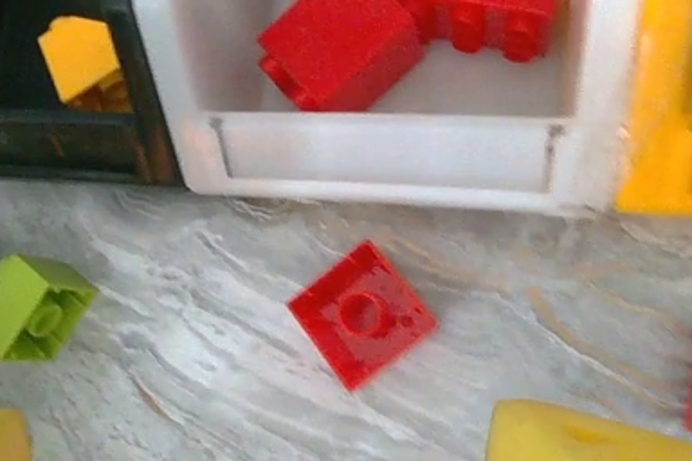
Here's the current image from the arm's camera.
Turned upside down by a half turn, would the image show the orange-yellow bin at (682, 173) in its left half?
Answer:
yes
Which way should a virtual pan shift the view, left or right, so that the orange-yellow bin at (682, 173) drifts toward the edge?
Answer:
left
